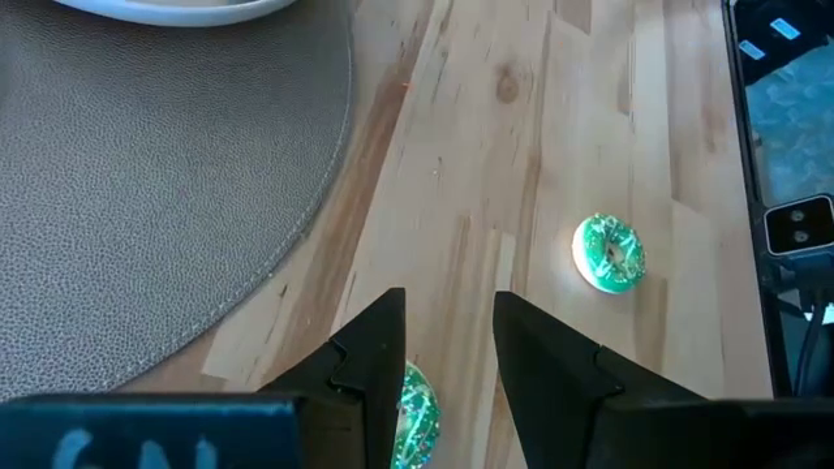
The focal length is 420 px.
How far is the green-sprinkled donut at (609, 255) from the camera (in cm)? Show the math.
True span: about 4.9 cm
Edges: (579, 225), (637, 282)
Apparent span = sqrt((637 - 579)^2 + (282 - 225)^2) = 81 px
Depth = focal length * true span / apparent span = 420 * 4.9 / 81 = 25.4 cm
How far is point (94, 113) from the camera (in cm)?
17.7
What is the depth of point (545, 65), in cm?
31.8
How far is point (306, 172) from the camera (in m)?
0.210
